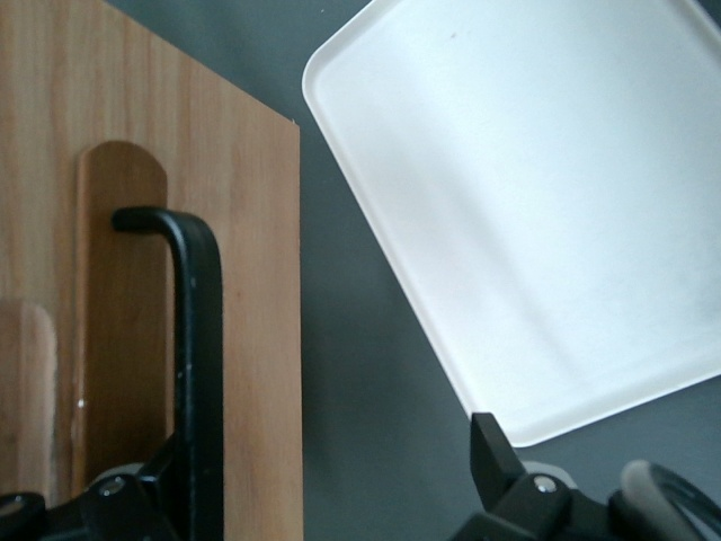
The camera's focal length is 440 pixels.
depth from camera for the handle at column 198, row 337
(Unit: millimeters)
Approx. 119 mm.

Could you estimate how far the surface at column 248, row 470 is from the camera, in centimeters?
Approx. 17.9 cm.

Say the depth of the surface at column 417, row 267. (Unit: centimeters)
Approx. 36.9 cm.

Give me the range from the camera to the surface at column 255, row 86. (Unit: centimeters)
Approx. 44.1 cm.

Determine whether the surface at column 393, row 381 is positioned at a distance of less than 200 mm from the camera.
Nope.

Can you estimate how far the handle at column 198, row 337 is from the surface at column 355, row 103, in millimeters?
Approx. 327 mm.

